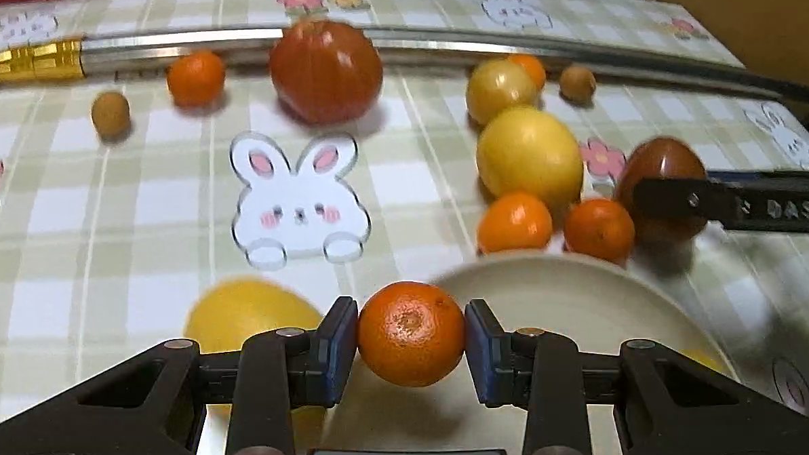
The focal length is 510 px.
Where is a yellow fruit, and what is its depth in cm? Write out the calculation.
Pixel: (528, 151)
Edge pixels: (478, 143), (583, 170)
Size in the image = √((583 - 478)² + (170 - 143)²) = 108 px
Real size ≈ 5.8 cm
Depth = focal length × real size / size in the image = 510 × 5.8 / 108 = 27.4 cm
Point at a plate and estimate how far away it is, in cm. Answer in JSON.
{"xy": [581, 298], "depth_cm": 22.6}
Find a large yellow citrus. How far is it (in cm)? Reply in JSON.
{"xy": [234, 310], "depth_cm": 16.0}
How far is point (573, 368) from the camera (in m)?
0.086
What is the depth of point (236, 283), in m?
0.171
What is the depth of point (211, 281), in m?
0.218
